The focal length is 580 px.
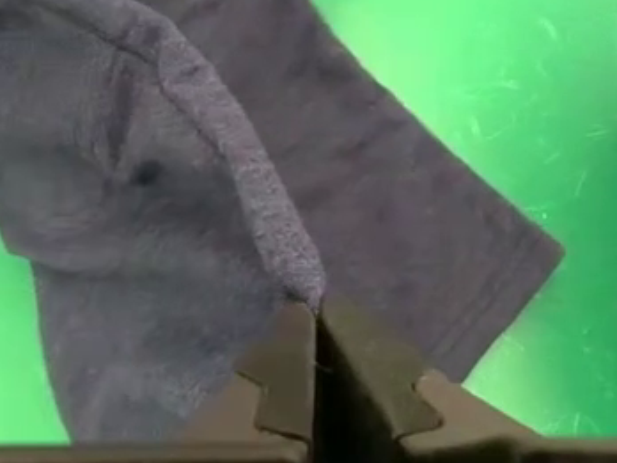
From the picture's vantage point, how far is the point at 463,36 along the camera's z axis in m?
0.31

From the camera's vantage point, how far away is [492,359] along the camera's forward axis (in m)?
0.26

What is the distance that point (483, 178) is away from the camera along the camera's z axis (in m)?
0.29

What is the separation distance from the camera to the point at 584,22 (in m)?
0.32

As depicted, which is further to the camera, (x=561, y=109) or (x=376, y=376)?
(x=561, y=109)

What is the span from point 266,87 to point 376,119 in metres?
0.06

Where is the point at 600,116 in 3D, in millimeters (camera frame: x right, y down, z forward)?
(144, -57, 302)

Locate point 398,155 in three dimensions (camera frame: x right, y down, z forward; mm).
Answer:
(41, -36, 278)

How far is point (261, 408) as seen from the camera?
0.07 metres

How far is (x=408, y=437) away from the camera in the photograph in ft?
0.20

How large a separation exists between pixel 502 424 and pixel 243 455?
38 mm

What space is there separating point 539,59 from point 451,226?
0.11 m

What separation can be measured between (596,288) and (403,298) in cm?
9.1

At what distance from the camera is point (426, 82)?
0.990 feet

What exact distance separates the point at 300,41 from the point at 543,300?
0.17 metres

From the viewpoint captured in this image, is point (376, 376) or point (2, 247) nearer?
point (376, 376)

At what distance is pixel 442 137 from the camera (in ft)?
0.96

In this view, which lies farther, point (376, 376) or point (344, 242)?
point (344, 242)

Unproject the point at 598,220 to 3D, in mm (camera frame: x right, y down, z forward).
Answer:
(135, -5, 285)

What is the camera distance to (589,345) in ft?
0.88
